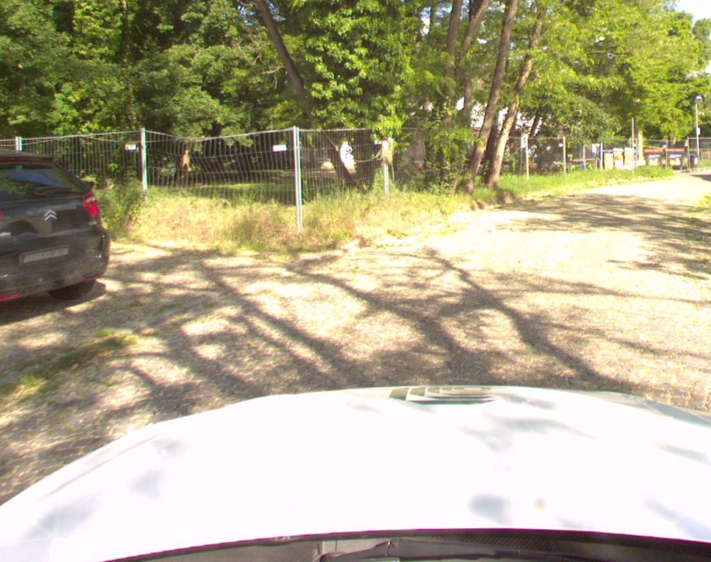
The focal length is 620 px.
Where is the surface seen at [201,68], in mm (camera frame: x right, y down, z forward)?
(-7263, -9945, 29218)

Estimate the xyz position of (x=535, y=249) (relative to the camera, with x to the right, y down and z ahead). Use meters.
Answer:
(2.77, -0.45, 9.29)

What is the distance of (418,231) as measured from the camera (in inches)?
505

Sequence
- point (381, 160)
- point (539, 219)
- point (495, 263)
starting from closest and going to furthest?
point (495, 263) → point (539, 219) → point (381, 160)

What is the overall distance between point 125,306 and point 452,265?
403 centimetres

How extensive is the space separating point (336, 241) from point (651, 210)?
8.47 m

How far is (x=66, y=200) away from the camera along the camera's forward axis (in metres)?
6.55

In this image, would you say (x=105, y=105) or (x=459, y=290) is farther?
(x=105, y=105)

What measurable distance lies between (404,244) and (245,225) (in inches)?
112

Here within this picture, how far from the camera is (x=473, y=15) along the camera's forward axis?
44.7ft

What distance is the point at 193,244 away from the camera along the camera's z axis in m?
11.4

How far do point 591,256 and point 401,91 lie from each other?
20.8ft

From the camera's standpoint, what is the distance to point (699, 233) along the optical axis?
10.9 m

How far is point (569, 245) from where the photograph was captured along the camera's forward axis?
960 centimetres

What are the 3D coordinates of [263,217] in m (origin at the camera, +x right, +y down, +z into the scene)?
(-1.58, -1.14, 11.37)

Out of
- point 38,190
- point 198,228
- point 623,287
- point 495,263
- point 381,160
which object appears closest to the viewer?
point 38,190

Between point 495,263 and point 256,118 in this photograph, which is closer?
point 495,263

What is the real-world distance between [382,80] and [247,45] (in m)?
20.5

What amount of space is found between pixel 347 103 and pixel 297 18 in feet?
6.84

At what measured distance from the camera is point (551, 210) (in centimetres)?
1493

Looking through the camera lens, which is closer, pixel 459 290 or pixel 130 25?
pixel 459 290

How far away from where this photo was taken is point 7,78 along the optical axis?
26.1 m

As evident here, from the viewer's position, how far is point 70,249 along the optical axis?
6523 millimetres
